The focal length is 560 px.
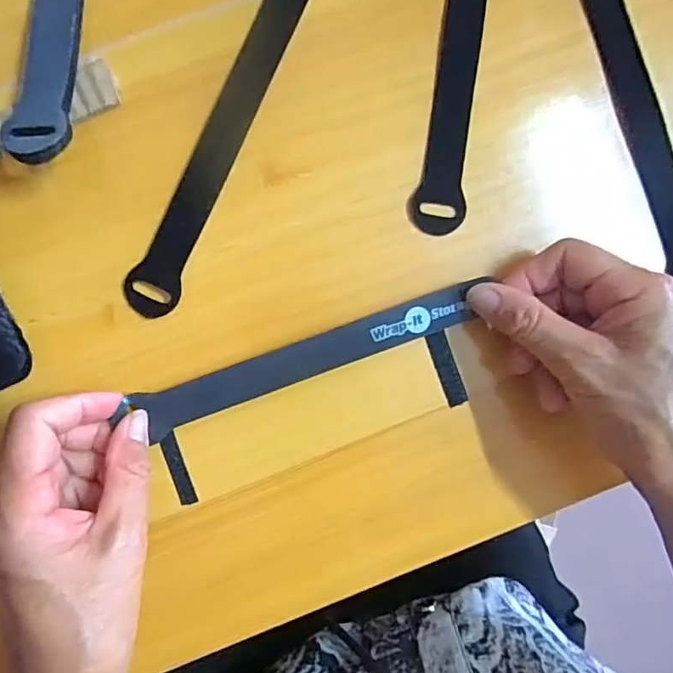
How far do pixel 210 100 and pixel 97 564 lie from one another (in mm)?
218

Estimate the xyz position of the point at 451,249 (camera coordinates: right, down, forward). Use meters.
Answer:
(0.057, -0.043, 0.288)

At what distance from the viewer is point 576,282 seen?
0.269 metres

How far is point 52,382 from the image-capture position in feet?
0.837

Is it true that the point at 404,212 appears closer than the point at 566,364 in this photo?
No

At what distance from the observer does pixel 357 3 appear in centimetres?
27.8

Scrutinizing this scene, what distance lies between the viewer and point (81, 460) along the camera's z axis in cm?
25.3

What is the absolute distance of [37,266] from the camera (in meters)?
0.262

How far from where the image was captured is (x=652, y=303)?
247 mm

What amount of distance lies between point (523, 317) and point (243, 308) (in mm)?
131

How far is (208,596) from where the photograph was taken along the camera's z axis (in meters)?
0.272

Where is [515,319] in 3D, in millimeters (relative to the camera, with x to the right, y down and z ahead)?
(81, -7, 265)

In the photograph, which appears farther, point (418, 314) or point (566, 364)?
point (418, 314)

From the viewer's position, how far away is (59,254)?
26.5 cm

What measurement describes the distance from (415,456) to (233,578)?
114mm

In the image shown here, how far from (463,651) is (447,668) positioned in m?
0.012

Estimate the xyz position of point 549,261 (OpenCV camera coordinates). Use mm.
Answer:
(99, -35, 273)

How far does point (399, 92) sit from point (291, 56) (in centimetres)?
5.7

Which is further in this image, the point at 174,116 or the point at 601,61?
the point at 601,61

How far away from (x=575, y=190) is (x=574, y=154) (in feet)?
0.061

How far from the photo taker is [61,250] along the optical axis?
0.872ft
